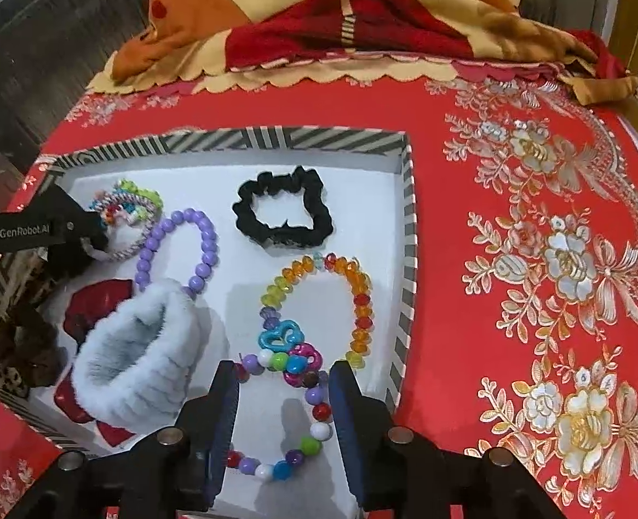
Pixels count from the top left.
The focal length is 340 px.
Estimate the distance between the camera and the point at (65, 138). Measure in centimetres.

33.6 cm

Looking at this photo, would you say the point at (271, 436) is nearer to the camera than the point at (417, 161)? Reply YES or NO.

YES

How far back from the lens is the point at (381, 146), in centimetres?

20.9 cm

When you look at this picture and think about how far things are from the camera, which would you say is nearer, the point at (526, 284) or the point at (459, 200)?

the point at (526, 284)

